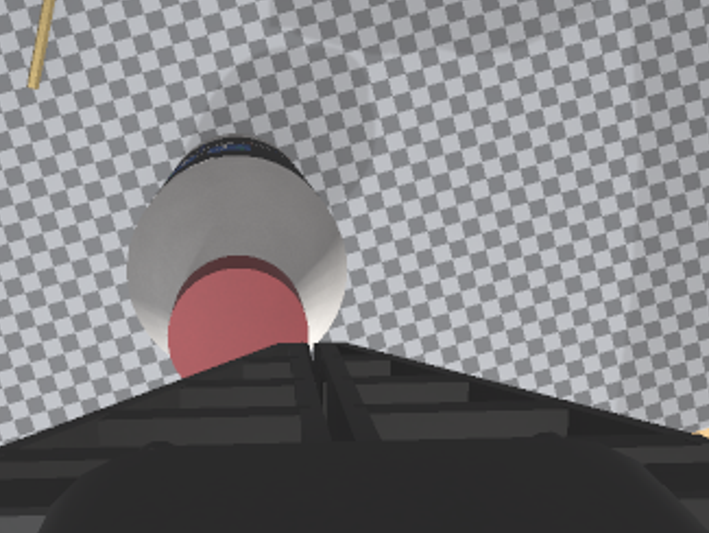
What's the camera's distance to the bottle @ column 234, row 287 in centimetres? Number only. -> 16.4
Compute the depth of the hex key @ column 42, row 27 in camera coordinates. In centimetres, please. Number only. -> 32.2
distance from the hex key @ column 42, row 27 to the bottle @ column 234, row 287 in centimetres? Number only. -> 22.0
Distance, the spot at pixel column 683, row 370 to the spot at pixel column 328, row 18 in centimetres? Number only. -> 24.2
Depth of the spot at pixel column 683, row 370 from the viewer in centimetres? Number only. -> 40.9
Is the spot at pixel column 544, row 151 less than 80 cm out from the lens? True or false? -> true
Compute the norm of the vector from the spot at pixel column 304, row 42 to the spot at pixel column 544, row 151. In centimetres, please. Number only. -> 12.2
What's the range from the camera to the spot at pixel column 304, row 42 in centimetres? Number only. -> 34.5
